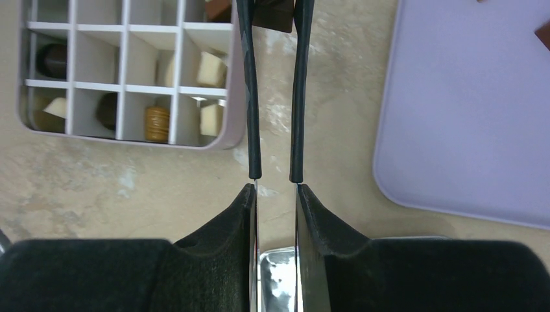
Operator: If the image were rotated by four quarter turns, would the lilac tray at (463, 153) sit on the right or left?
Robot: Right
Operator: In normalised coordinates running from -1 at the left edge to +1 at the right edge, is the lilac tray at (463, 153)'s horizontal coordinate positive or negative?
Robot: Positive
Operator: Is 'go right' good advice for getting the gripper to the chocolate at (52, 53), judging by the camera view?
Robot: No
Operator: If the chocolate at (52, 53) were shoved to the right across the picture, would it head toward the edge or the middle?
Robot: The middle
